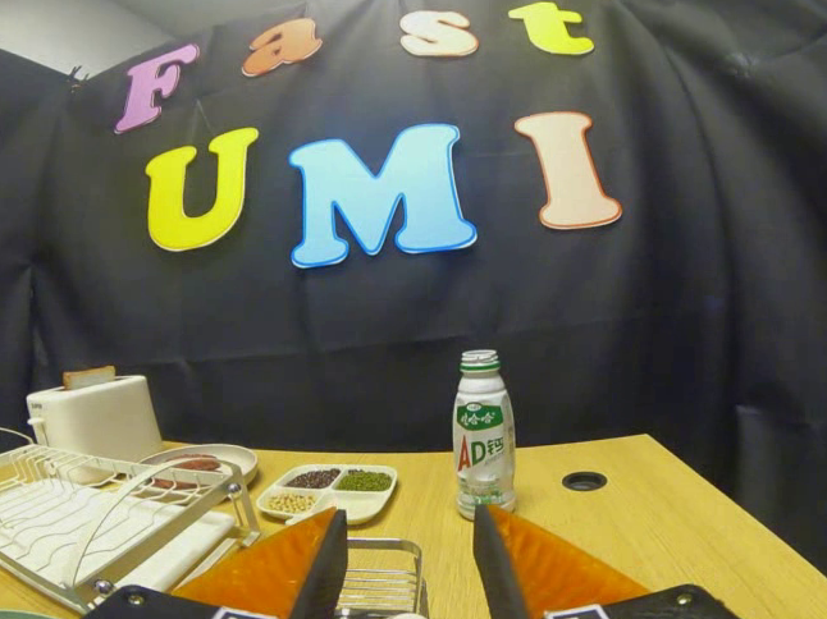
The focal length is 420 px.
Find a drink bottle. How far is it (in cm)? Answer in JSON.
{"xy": [484, 434], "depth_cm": 38.0}
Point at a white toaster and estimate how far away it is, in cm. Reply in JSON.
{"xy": [96, 415], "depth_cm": 47.8}
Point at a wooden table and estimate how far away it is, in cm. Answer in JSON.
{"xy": [714, 562], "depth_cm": 24.1}
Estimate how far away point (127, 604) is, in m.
0.057
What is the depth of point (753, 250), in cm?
56.1
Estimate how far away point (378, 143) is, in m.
0.735
